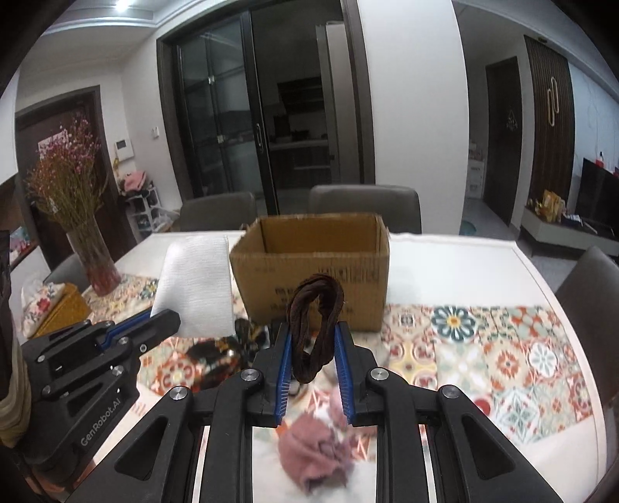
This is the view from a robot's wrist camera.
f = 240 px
(1) What's the length of the vector from the point at column 480, row 229 to the point at column 363, row 96 (feet)? Answer in JSON.
Solution: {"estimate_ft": 6.4}
(2) Is it more than 5 ft from the camera to the point at column 139, row 269? Answer in JSON.
Solution: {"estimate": false}
(3) From the viewpoint of this shot, is the point at column 142, row 182 under 2 ft away? Answer in JSON.
Solution: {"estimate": false}
(4) Tell me which of the point at column 363, row 96 and the point at column 289, row 142 is more distant from the lens. Answer in JSON.
Solution: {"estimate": "point at column 289, row 142"}
(5) What is the distance between the camera and the point at column 238, row 369 (feet)? Answer in JSON.
Solution: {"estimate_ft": 1.1}
(6) What's the camera depth reading for the point at column 480, row 229 (feet)? Answer in JSON.
Solution: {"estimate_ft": 7.0}
(7) Where along the depth axis is the point at column 326, row 138, counting from the camera (feet)? Answer in JSON.
Solution: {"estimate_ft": 10.0}
